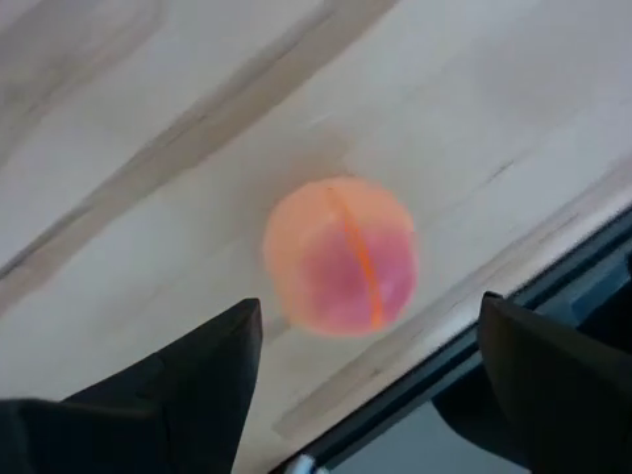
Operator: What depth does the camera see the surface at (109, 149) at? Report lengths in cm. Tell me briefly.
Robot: Measured from the camera, the surface at (109, 149) is 14.5cm away.
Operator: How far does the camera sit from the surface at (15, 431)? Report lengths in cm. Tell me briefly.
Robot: The surface at (15, 431) is at a depth of 3.6cm.
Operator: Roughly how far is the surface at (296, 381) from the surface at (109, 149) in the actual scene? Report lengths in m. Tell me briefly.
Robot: From the surface at (296, 381) to the surface at (109, 149) it is 0.121m.
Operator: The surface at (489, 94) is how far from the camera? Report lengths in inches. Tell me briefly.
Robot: From the viewpoint of this photo, the surface at (489, 94) is 6.1in away.
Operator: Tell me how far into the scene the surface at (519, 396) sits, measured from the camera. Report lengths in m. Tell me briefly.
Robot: In camera coordinates, the surface at (519, 396) has a depth of 0.085m.
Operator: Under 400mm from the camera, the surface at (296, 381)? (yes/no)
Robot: Yes.
